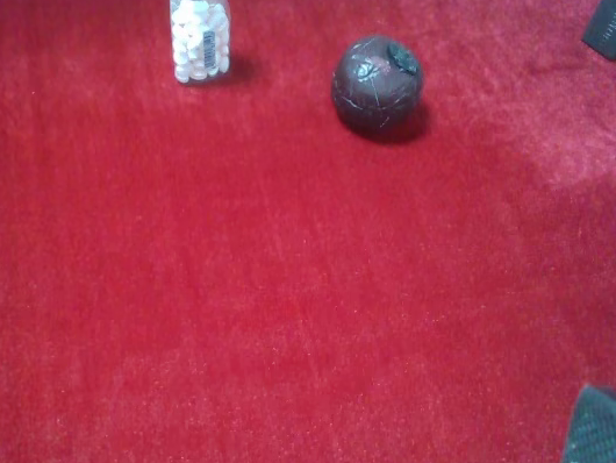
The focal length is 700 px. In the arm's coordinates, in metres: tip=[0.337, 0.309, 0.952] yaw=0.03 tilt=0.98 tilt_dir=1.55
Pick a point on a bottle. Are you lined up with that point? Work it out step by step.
Bottle: pixel (199, 37)
Going straight down, the gripper lands: below the picture
Gap right in the picture: about -0.019 m
Gap up in the picture: about 0.342 m
Picture right, in the arm's axes = (cos(yaw), sin(yaw)) = (cos(0.03), sin(0.03)) = (1.000, 0.030)
Picture up, in the arm's axes = (-sin(yaw), cos(yaw)) = (-0.030, 1.000)
Move = gap right * picture right + gap up * picture up = -0.019 * (1.000, 0.030) + 0.342 * (-0.030, 1.000) = (-0.029, 0.341) m
New position = tip + move = (0.337, 0.309) + (-0.029, 0.341) = (0.308, 0.650) m
Distance to move = sqrt((-0.029)^2 + 0.341^2) = 0.342 m
Lined up (within 0.02 m)? 0.342 >= 0.02, so no
